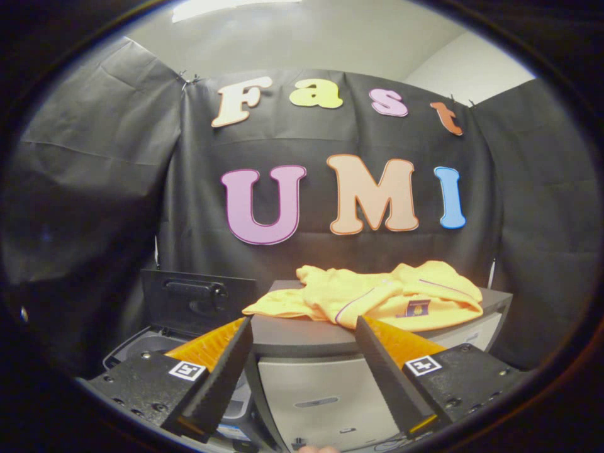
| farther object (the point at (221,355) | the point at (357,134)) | The point at (357,134). |
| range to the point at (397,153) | 65.1 cm. |
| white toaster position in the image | Not in this picture. |
